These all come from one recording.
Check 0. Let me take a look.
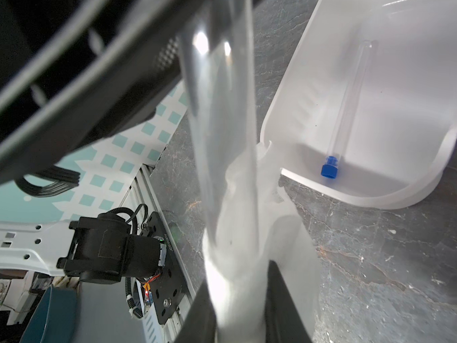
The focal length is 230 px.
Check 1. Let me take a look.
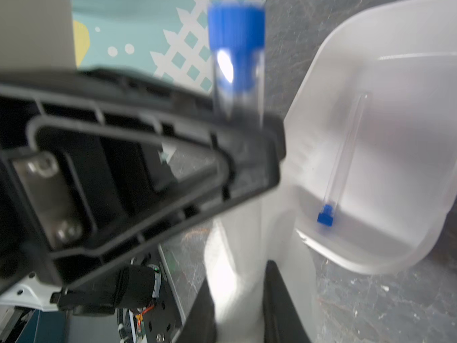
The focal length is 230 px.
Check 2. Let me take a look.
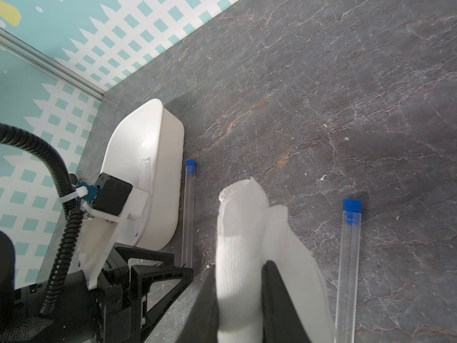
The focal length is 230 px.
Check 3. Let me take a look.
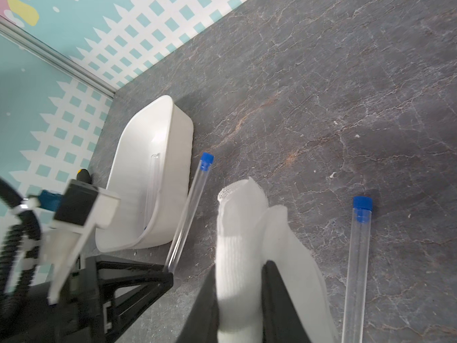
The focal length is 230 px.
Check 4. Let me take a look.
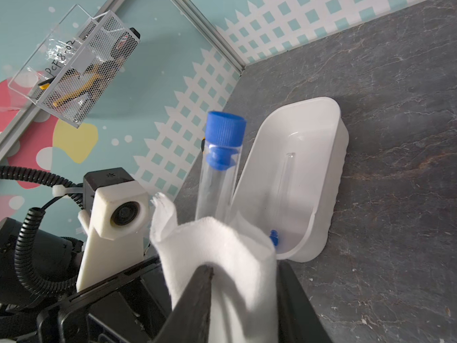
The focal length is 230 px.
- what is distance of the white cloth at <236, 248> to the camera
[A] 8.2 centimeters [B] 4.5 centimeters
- A
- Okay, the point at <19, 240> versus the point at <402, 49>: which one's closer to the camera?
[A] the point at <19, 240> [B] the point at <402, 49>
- A
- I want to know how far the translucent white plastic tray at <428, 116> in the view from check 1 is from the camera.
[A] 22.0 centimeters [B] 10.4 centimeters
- A
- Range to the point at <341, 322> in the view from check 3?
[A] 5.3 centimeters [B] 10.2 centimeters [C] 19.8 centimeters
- C
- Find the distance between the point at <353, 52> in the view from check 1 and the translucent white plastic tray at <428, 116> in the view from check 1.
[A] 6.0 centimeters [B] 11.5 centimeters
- B
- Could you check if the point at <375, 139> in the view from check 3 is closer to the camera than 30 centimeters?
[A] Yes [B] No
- A
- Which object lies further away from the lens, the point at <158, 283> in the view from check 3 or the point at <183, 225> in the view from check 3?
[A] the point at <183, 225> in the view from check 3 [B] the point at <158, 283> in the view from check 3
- A
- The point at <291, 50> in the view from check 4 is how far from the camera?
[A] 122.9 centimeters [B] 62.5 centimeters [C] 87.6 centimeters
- B
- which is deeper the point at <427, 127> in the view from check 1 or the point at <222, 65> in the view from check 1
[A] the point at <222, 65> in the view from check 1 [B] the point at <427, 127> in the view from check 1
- B
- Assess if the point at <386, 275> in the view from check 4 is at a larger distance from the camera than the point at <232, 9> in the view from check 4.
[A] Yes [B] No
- B
